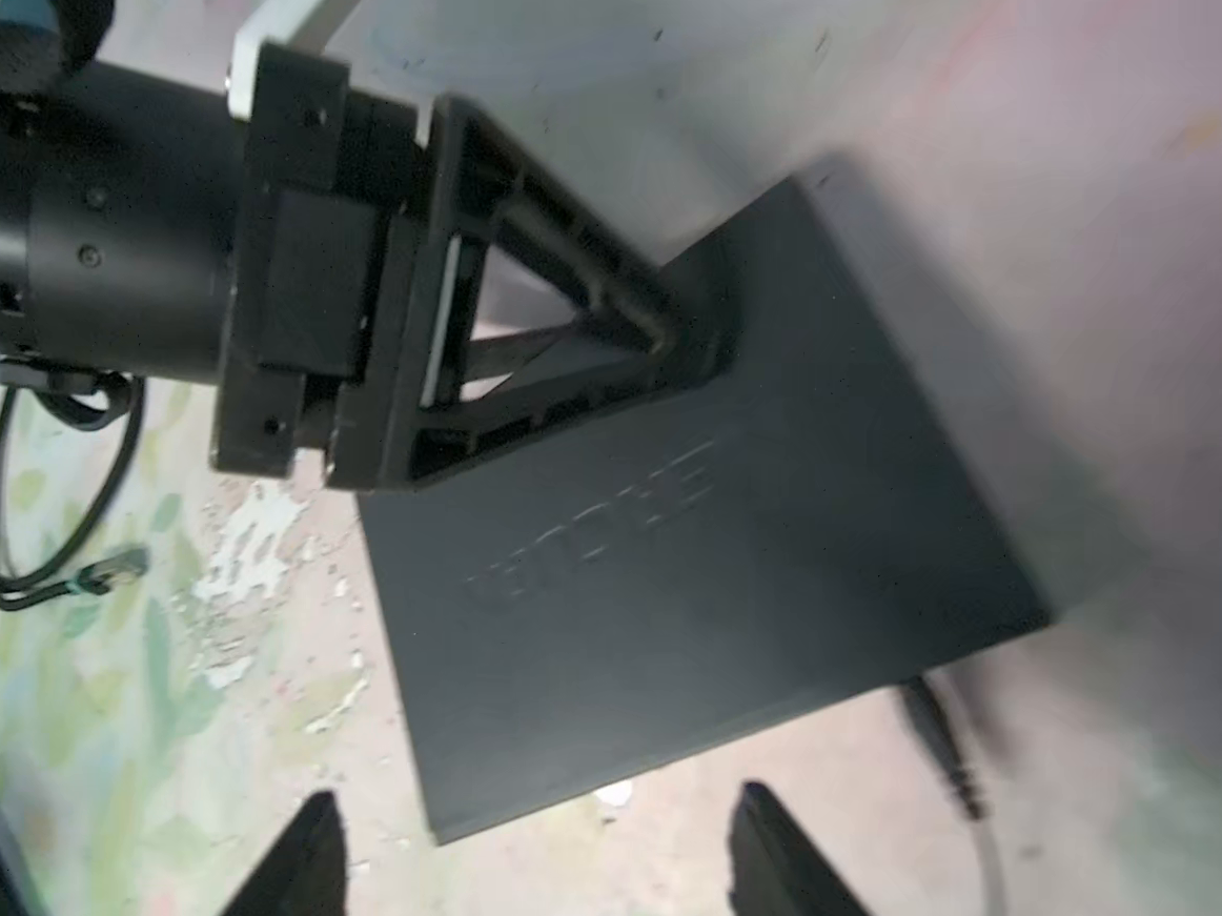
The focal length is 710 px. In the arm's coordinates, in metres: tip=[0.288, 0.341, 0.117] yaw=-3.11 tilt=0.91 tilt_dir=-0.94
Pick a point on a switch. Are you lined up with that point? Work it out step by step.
Switch: at (705, 544)
Going straight down, the gripper lands at: (729, 739)
Error right in the image ~ -0.003 m
Error up in the image ~ 0.039 m
Image right, in the arm's axes = (cos(yaw), sin(yaw)) = (cos(-3.11), sin(-3.11)) = (-1.000, -0.032)
Image up, in the arm's axes = (-sin(yaw), cos(yaw)) = (0.032, -1.000)
Move = error right * image right + error up * image up = -0.003 * (-1.000, -0.032) + 0.039 * (0.032, -1.000) = (0.004, -0.039) m
Target = tip + move = (0.288, 0.341) + (0.004, -0.039) = (0.292, 0.302) m
Length of the move = sqrt(0.004**2 + (-0.039)**2) = 0.039 m
Lined up (within 0.02 m)? 0.039 >= 0.02, so no
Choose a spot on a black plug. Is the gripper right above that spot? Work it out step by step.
Black plug: at (944, 741)
Going straight down, the gripper lands at: (729, 739)
Error right in the image ~ 0.039 m
Error up in the image ~ 0.001 m
Image right, in the arm's axes = (cos(yaw), sin(yaw)) = (cos(-3.11), sin(-3.11)) = (-1.000, -0.032)
Image up, in the arm's axes = (-sin(yaw), cos(yaw)) = (0.032, -1.000)
Move = error right * image right + error up * image up = 0.039 * (-1.000, -0.032) + 0.001 * (0.032, -1.000) = (-0.039, -0.002) m
Target = tip + move = (0.288, 0.341) + (-0.039, -0.002) = (0.249, 0.339) m
Length of the move = sqrt((-0.039)**2 + (-0.002)**2) = 0.039 m
Lined up (within 0.02 m)? 0.039 >= 0.02, so no
